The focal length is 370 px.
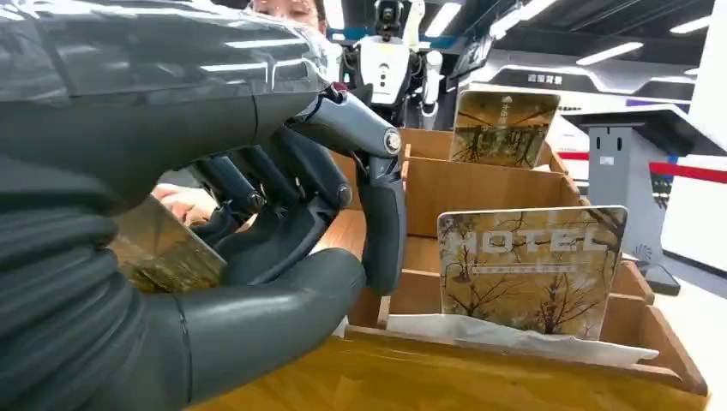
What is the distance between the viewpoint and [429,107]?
2.142 metres

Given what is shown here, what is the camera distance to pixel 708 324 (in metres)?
0.298

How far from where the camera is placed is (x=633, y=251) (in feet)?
4.292

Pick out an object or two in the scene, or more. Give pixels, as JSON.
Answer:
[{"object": "card", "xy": [158, 248]}]

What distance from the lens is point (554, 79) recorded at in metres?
5.560

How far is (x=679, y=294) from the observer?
358mm

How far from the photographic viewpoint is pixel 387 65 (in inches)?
82.40

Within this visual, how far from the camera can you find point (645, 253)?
1.326m
